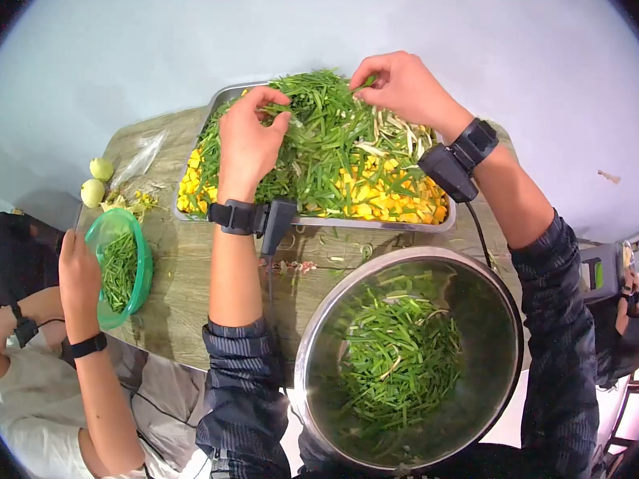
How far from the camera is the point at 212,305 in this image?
0.272 metres

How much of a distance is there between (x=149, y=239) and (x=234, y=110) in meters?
0.353

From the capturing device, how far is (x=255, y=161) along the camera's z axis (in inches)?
9.52

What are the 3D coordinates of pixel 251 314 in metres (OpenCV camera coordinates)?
(-0.084, 0.091, 0.282)

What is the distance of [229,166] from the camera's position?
24.0cm

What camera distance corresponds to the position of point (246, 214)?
25.6cm

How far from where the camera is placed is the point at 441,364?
0.309m

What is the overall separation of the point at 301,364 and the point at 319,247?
0.202 metres

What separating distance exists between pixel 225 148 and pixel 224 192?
2.06 inches

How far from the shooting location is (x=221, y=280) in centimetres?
26.3

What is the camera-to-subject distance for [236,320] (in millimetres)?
269

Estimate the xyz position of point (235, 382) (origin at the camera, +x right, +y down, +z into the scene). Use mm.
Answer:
(-101, 171, 246)

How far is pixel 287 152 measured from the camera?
356 mm

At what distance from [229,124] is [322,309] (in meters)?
0.227

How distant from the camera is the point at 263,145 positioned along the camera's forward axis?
9.80 inches

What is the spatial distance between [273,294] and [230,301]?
116 mm

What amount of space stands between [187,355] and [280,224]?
1.002 feet

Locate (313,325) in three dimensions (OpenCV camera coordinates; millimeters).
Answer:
(-7, 93, 254)
